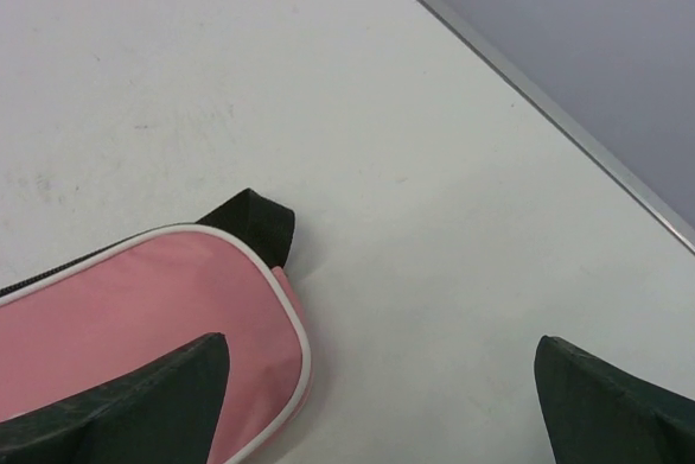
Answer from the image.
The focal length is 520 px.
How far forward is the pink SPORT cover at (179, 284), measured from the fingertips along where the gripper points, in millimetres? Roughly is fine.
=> 62 mm.
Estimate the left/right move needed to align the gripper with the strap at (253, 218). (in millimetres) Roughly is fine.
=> Left by 57 mm.
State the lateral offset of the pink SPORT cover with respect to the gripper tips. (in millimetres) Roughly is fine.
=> Left by 89 mm.
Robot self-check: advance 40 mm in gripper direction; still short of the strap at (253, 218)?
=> Yes.
